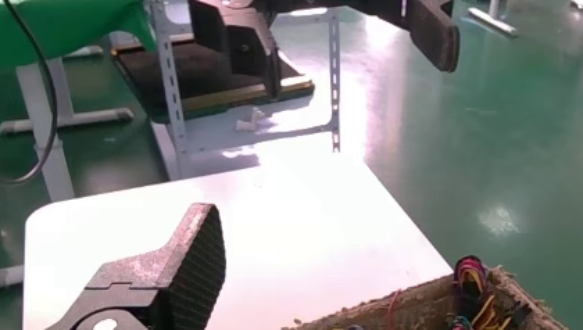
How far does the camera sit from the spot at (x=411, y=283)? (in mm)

885 mm or so.

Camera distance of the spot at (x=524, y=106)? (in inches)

About 116.3 in from the camera.

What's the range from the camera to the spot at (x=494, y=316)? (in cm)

Estimated at 45.4 cm.

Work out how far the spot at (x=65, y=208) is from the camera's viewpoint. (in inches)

Approximately 42.2 in.

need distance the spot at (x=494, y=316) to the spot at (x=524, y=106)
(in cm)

About 273.5 cm apart.

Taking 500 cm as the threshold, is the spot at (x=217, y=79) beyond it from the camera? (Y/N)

N.

